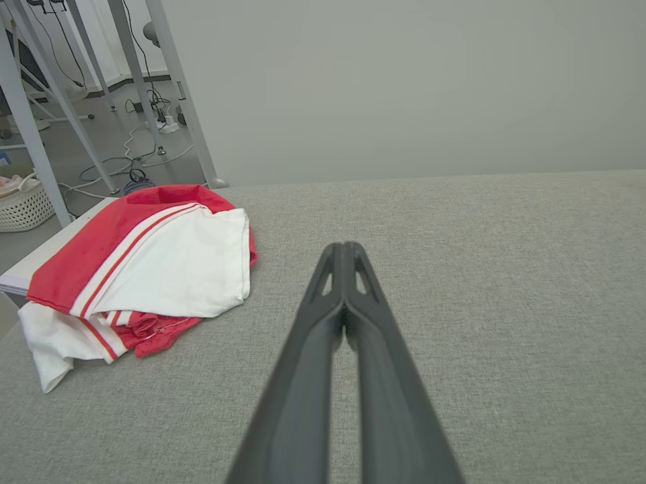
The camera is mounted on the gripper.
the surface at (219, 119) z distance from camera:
665 mm
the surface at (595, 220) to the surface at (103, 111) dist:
2878 mm
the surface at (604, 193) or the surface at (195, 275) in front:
the surface at (195, 275)
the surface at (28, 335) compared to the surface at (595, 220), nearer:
the surface at (28, 335)
